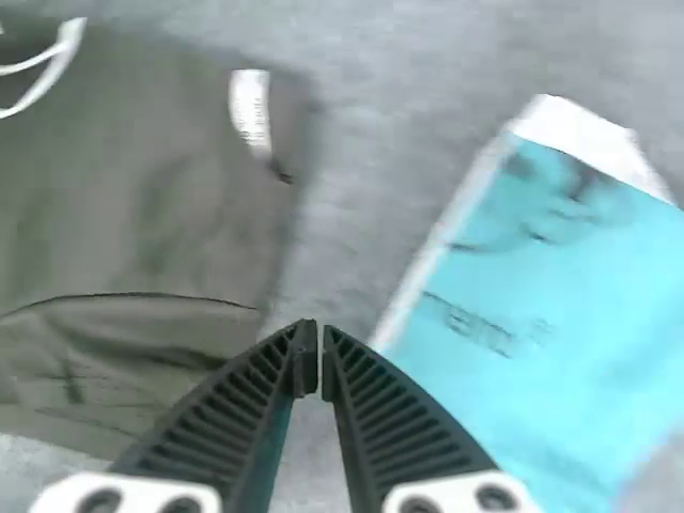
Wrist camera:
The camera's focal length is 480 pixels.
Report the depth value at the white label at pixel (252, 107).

25.1 cm

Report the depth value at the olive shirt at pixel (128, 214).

25.1 cm

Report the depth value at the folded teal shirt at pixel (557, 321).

24.4 cm

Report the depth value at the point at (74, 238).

24.9 cm

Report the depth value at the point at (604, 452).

23.6 cm

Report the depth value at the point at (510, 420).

24.2 cm

